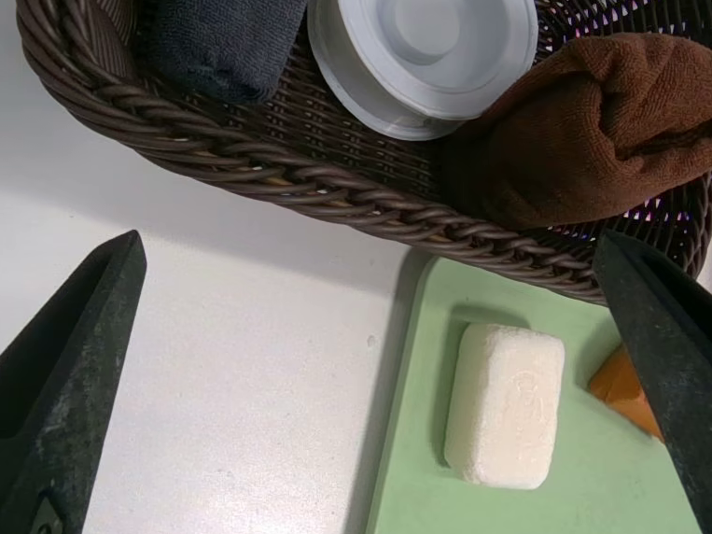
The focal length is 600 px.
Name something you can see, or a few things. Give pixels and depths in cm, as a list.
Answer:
- soap (504, 404): 32.1 cm

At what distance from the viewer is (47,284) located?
9.56 inches

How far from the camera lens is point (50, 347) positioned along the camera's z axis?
0.085 m

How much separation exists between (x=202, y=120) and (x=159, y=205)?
103 millimetres

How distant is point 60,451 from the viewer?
7.7 centimetres

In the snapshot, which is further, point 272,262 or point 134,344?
point 272,262

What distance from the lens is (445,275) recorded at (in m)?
0.335

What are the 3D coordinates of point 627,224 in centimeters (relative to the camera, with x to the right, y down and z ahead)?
(13.4, -2.1, 30.8)

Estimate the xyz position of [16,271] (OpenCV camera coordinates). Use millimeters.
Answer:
(-140, 2, 238)

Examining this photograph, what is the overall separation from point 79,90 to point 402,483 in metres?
0.249

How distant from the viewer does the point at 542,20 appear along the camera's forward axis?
0.355 metres

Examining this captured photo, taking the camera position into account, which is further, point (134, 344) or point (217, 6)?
point (134, 344)

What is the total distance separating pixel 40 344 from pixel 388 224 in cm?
13.9

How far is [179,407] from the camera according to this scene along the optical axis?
0.267 metres

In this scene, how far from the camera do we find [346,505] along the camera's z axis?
0.307 m

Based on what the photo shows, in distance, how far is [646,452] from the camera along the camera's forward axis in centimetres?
41.4

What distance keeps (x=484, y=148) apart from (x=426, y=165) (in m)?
0.043
